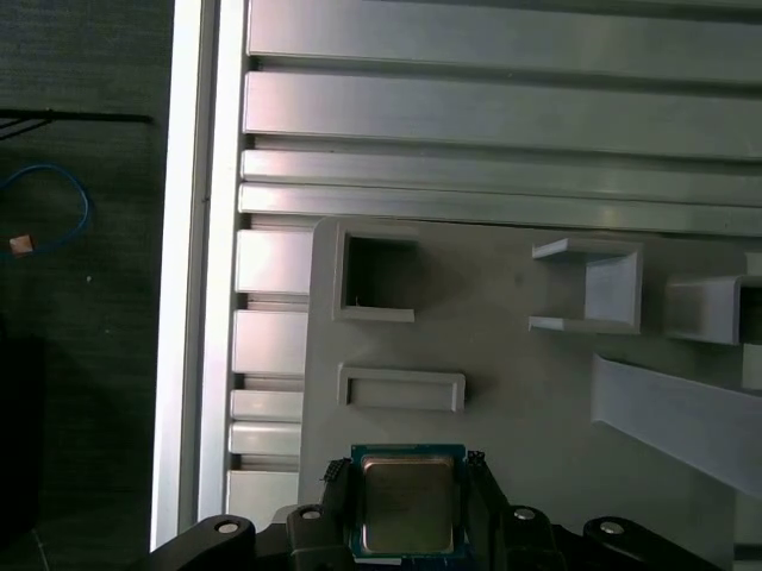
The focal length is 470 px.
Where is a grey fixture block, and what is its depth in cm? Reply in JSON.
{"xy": [612, 262], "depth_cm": 20.8}
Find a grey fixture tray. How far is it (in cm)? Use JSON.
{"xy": [472, 282], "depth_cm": 23.0}
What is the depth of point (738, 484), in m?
0.143
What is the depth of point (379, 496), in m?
0.145
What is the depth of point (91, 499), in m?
1.053
